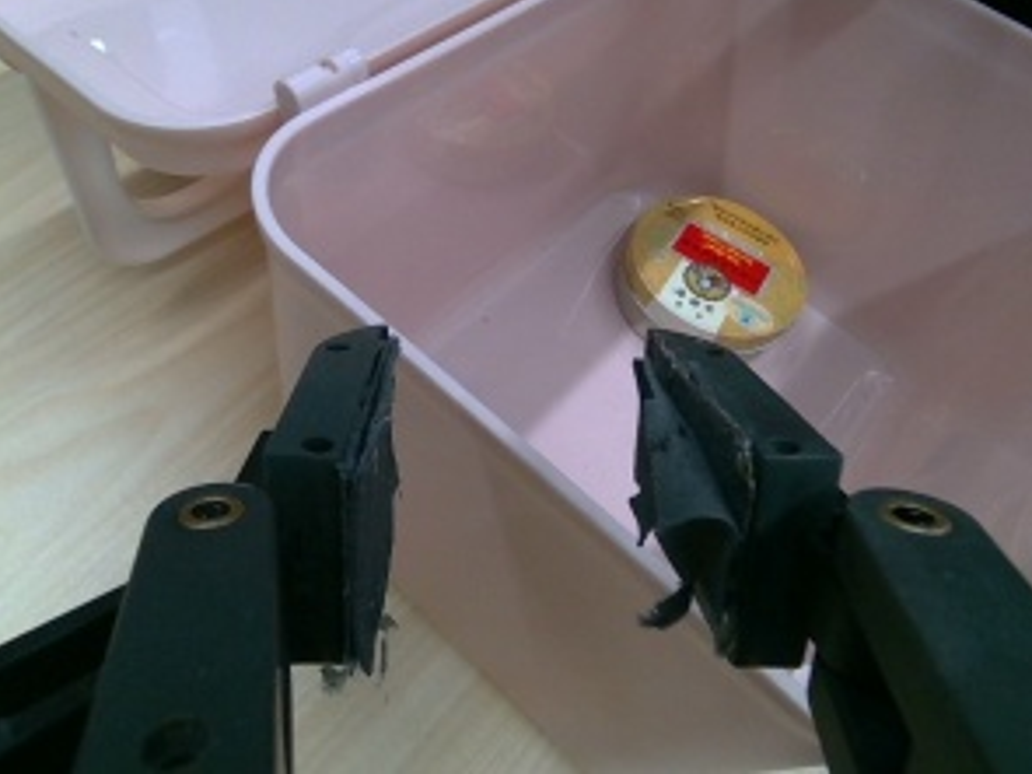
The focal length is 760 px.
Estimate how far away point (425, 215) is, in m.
0.221
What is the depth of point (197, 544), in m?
0.066
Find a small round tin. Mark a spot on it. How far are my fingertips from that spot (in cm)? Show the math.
Where the fingertips would meet: at (523, 397), depth ~ 11.2 cm
Small round tin: at (708, 264), depth ~ 28.7 cm
Ahead = object depth - fingertip depth = 28.7 - 11.2 = 17.5 cm
Right of the fingertips ~ 8.7 cm
Down from the fingertips ~ -4.0 cm
Distance = sqrt(ahead**2 + right**2 + down**2) = sqrt(17.5**2 + 8.7**2 + (-4.0)**2) = 19.9 cm
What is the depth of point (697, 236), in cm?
29.5
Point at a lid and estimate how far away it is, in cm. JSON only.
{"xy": [169, 19], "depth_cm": 22.4}
